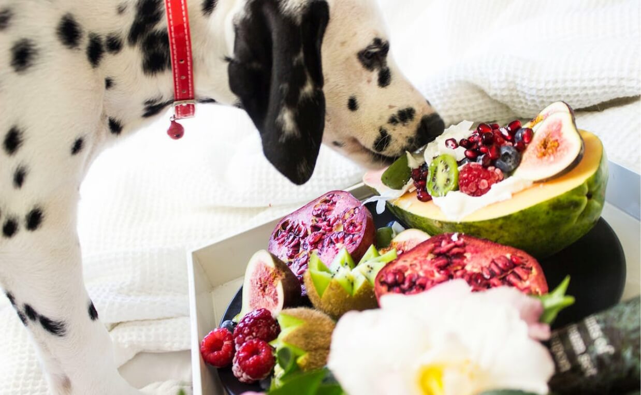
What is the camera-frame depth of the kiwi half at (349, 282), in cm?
58.9
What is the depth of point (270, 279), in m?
0.631
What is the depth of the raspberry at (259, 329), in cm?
60.0
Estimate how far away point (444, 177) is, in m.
0.624
